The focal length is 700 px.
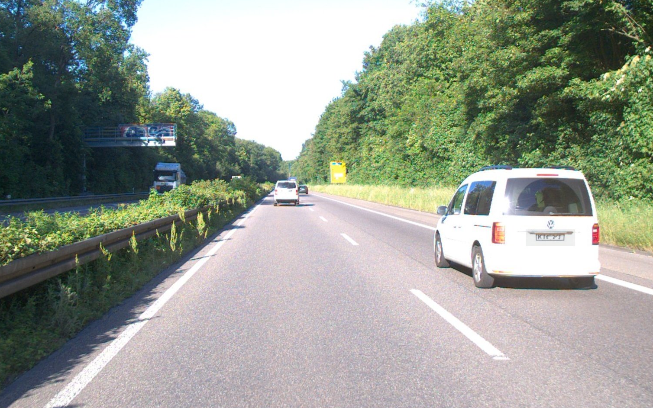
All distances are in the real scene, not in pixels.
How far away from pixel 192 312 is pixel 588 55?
914 inches

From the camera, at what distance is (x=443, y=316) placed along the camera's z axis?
8.17 meters

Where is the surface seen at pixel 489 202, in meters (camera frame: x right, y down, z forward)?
(2.50, -0.02, 10.83)

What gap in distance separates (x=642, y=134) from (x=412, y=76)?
1873 inches

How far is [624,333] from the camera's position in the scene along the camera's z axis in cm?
753

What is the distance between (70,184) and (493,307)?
192ft

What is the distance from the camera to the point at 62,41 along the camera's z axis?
196 ft

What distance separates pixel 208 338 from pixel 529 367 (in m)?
3.01

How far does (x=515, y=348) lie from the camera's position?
264 inches

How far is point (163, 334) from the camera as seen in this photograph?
7083mm

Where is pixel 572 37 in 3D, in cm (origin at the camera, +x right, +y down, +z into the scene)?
(928, -598, 2658)

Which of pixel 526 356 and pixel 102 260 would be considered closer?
pixel 526 356

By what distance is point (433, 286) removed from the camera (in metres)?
10.7

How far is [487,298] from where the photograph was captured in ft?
31.8

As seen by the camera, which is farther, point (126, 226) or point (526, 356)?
point (126, 226)

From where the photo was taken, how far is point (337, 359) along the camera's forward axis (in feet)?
20.3

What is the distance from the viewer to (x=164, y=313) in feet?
26.7

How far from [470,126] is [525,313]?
3329 centimetres

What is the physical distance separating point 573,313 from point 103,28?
179 feet

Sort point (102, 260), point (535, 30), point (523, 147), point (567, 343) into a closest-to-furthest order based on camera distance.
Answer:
point (567, 343)
point (102, 260)
point (535, 30)
point (523, 147)

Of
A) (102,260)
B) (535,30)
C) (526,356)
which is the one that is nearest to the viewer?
(526,356)

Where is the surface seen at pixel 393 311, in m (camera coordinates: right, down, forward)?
(0.81, 1.25, 8.60)

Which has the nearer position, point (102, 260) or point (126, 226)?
point (102, 260)
